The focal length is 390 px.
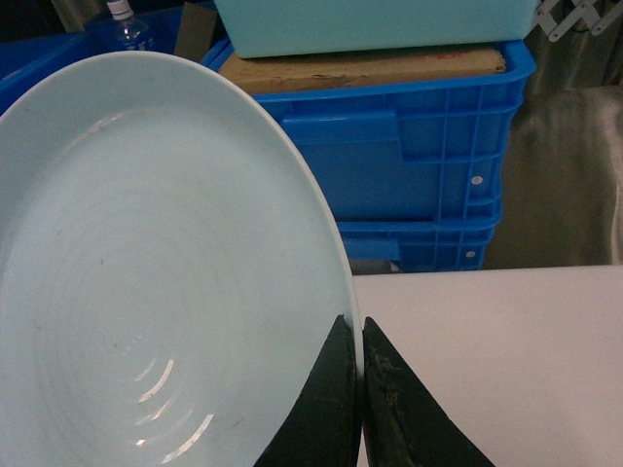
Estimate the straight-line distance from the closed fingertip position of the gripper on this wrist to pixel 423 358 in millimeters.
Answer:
305

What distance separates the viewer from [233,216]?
4.71 inches

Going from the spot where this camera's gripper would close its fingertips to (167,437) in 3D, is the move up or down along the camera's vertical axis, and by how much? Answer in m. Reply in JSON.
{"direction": "down", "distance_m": 0.039}

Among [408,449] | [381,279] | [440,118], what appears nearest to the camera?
[408,449]

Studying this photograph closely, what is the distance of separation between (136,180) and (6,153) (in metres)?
0.050

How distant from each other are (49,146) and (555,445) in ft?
1.278

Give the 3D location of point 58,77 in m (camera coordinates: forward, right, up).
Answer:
(0.126, -0.085, 0.055)

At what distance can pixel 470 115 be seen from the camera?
33.5 centimetres

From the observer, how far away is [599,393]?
1.088ft

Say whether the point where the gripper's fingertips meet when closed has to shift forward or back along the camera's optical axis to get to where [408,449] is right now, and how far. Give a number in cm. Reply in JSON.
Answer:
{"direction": "back", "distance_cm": 4.0}

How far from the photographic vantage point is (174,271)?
0.128 m

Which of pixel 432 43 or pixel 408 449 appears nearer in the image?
pixel 408 449

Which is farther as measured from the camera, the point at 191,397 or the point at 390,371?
the point at 191,397

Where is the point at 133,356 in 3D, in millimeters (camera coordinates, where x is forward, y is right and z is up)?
(131, -62, -38)

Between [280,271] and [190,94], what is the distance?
0.198 feet

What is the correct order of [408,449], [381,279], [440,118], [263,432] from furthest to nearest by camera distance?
[381,279]
[440,118]
[263,432]
[408,449]

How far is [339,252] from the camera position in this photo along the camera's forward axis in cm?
9.2

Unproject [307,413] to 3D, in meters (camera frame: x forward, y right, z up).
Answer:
(0.067, -0.002, -0.030)

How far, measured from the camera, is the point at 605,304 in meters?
0.383

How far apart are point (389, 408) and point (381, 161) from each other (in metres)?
0.337

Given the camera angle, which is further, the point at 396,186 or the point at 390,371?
the point at 396,186

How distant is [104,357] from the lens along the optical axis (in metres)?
0.135

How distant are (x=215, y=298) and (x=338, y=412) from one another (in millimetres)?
66

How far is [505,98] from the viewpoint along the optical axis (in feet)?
1.060

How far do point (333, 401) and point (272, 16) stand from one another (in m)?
0.406

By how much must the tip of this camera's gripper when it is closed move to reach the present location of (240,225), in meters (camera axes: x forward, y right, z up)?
(0.017, -0.033, 0.028)

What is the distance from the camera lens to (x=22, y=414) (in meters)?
0.142
